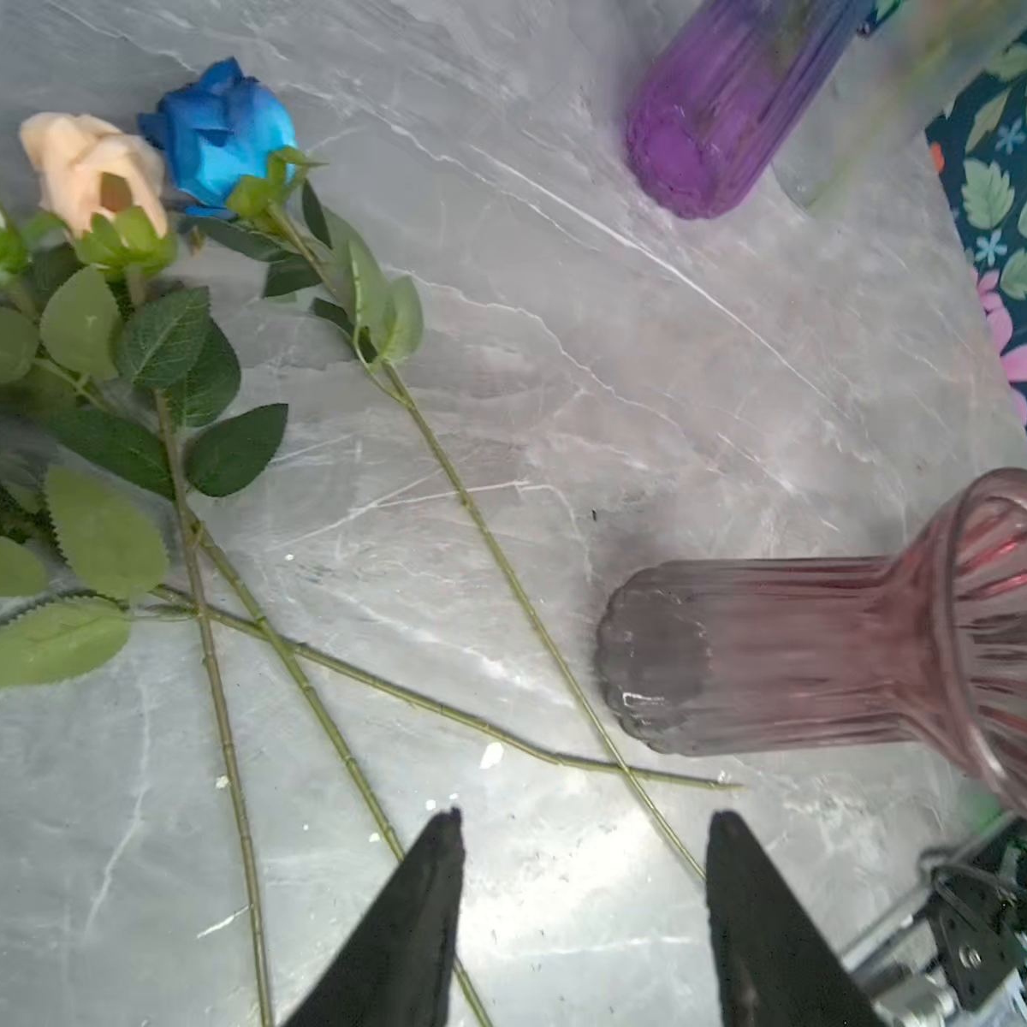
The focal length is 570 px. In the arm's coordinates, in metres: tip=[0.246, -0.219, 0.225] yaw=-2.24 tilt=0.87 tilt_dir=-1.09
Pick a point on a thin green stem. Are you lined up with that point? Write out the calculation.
Thin green stem: at (466, 501)
Going straight down, the gripper lands at: (390, 762)
Gap right in the picture ≈ 0.027 m
Gap up in the picture ≈ 0.126 m
Picture right, in the arm's axes = (cos(yaw), sin(yaw)) = (cos(-2.24), sin(-2.24)) = (-0.620, -0.784)
Picture up, in the arm's axes = (-sin(yaw), cos(yaw)) = (0.784, -0.620)
Move = gap right × picture right + gap up × picture up = 0.027 × (-0.620, -0.784) + 0.126 × (0.784, -0.620) = (0.082, -0.099) m
New position = tip + move = (0.246, -0.219) + (0.082, -0.099) = (0.328, -0.318) m
Length of the move = √(0.082² + (-0.099)²) = 0.129 m
Lined up (within 0.02 m)? 0.129 ≥ 0.02, so no
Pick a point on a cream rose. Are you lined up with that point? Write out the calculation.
Cream rose: at (96, 165)
Going straight down, the gripper lands at: (390, 762)
Gap right in the picture ≈ -0.145 m
Gap up in the picture ≈ 0.222 m
Picture right, in the arm's axes = (cos(yaw), sin(yaw)) = (cos(-2.24), sin(-2.24)) = (-0.620, -0.784)
Picture up, in the arm's axes = (-sin(yaw), cos(yaw)) = (0.784, -0.620)
Move = gap right × picture right + gap up × picture up = -0.145 × (-0.620, -0.784) + 0.222 × (0.784, -0.620) = (0.264, -0.024) m
New position = tip + move = (0.246, -0.219) + (0.264, -0.024) = (0.510, -0.243) m
Length of the move = √(0.264² + (-0.024)²) = 0.265 m
Lined up (within 0.02 m)? 0.265 ≥ 0.02, so no
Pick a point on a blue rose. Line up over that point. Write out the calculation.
Blue rose: at (221, 122)
Going straight down, the gripper lands at: (390, 762)
Gap right in the picture ≈ -0.104 m
Gap up in the picture ≈ 0.246 m
Picture right, in the arm's axes = (cos(yaw), sin(yaw)) = (cos(-2.24), sin(-2.24)) = (-0.620, -0.784)
Picture up, in the arm's axes = (-sin(yaw), cos(yaw)) = (0.784, -0.620)
Move = gap right × picture right + gap up × picture up = -0.104 × (-0.620, -0.784) + 0.246 × (0.784, -0.620) = (0.257, -0.071) m
New position = tip + move = (0.246, -0.219) + (0.257, -0.071) = (0.503, -0.290) m
Length of the move = √(0.257² + (-0.071)²) = 0.267 m
Already lined up (within 0.02 m)? 0.267 ≥ 0.02, so no
